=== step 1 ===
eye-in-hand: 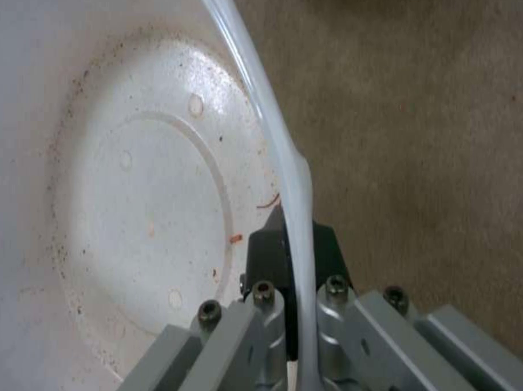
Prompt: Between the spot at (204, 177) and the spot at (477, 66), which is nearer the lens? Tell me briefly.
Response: The spot at (204, 177), by the look of it.

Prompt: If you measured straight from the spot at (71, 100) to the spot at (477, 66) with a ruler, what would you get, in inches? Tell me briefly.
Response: That's roughly 27.6 inches.

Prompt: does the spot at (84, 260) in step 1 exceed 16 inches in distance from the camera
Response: No

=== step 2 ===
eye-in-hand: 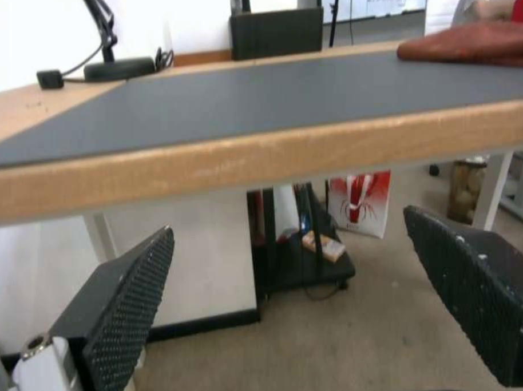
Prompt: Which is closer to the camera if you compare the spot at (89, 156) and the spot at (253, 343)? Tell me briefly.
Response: It looks like the spot at (89, 156) is nearer.

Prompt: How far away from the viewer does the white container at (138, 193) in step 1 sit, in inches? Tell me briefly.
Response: About 7.6 inches from the camera.

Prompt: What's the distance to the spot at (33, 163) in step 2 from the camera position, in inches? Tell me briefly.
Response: 7.7 inches or so.

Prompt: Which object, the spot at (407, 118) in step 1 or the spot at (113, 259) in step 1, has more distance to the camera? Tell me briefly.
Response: The spot at (407, 118) in step 1 sits farther back.

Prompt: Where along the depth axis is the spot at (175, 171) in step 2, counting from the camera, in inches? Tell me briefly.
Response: Looks like 7.8 inches.

